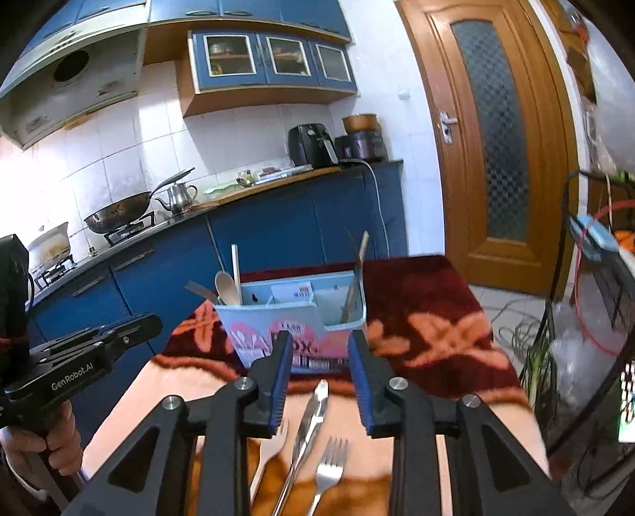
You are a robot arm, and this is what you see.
**hey which is further back, the point at x=254, y=170 or the knife at x=307, y=430**
the point at x=254, y=170

**ok so the point at x=438, y=83 and the point at x=309, y=373, which one is further away from the camera in this shot**
the point at x=438, y=83

**Measure how far the point at x=254, y=170 and the point at x=309, y=373 are from each other.**
roughly 1322 millimeters

**the point at x=508, y=154 further than 1500 millimeters from cam
Reply YES or NO.**
NO

**From the camera, how far is the light-blue caddy at x=293, y=317?**
roughly 268 millimeters

**Estimate how far from the lens the point at x=224, y=75 is.**
roughly 857 millimeters

**Determine whether the point at x=278, y=133 is positioned at a distance of less than 810 millimeters from the camera. Reply YES or NO.**
NO

**What's the z-distance of the point at x=381, y=157 from the camera?**
roughly 1430 millimeters

